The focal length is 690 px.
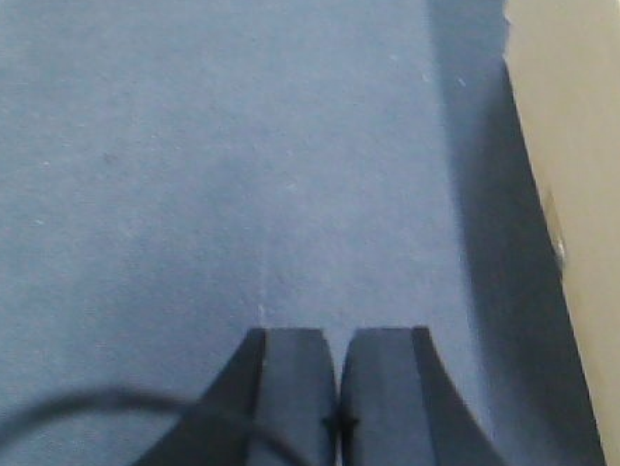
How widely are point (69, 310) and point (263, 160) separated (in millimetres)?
157

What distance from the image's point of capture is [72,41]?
1.826 feet

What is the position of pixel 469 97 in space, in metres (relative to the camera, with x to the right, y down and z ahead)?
(0.115, -0.097, 0.489)

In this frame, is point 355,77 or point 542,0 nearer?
point 542,0

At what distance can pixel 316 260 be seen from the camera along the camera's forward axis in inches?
17.24

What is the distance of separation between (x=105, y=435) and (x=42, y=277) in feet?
0.377

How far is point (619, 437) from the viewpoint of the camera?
12.99 inches

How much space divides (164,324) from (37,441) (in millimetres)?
91

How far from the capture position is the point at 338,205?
456mm

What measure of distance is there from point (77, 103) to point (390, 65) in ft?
0.782

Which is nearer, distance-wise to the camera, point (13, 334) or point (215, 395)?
point (215, 395)

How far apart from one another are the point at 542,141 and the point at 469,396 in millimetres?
157

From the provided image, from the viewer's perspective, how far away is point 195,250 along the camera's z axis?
1.476 ft

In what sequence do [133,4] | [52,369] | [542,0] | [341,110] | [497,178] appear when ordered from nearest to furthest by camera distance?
[542,0], [52,369], [497,178], [341,110], [133,4]

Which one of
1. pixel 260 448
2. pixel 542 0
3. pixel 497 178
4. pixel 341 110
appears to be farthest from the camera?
pixel 341 110

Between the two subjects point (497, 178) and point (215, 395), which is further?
point (497, 178)

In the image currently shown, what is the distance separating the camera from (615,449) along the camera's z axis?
13.36 inches

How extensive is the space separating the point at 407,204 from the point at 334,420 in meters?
0.368

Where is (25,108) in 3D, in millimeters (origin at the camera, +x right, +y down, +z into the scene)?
(-215, -95, 527)

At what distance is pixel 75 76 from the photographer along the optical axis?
0.537 metres

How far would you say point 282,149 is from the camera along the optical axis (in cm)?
48.2

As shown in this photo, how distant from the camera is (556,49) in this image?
1.165 feet

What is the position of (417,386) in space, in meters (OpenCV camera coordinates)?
(0.014, 0.020, 0.093)
